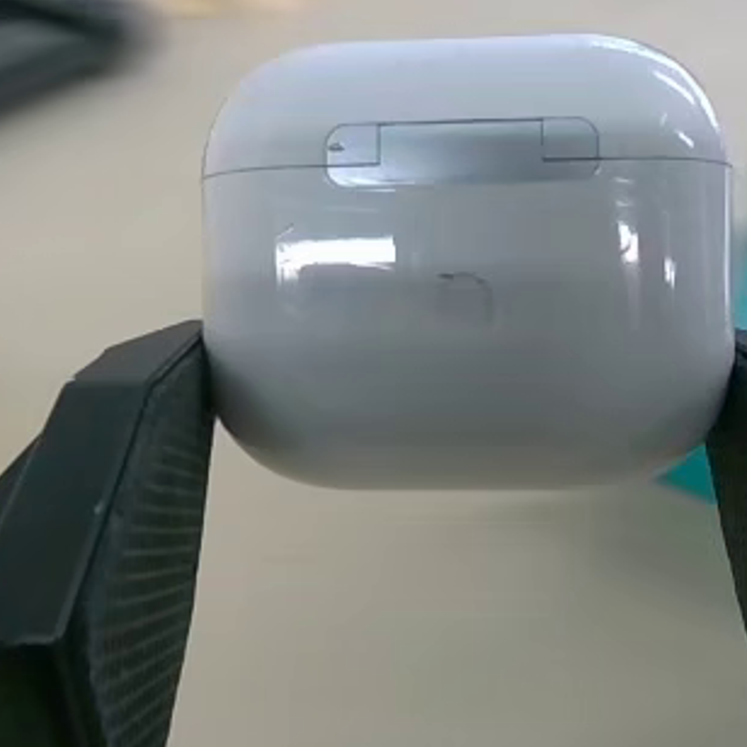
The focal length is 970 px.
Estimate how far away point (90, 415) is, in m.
0.08
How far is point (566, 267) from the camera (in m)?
0.09
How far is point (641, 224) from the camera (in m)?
0.09
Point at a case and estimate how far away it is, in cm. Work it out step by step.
Location: (464, 255)
Edge pixels: (203, 268), (729, 259)
Size in pixels = sqrt((729 - 203)^2 + (268 - 259)^2) = 526 px
Actual size: about 5.1 cm
Distance from the camera = focal length * actual size / size in pixels = 970 * 5.1 / 526 = 9.4 cm
